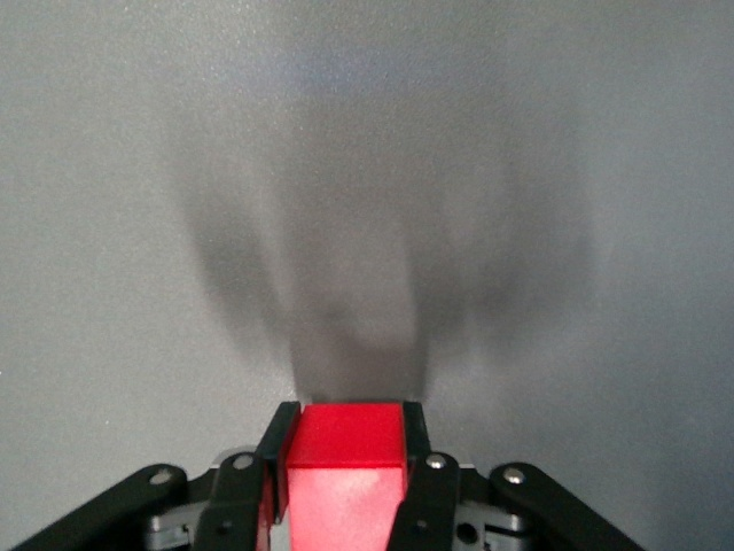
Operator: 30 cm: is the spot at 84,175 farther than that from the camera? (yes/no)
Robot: no
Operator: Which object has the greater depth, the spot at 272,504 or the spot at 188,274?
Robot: spot at 188,274
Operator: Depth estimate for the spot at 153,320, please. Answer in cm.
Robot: 16.5
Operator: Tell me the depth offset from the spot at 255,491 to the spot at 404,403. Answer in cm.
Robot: 5.8
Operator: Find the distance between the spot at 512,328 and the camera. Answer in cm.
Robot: 16.6
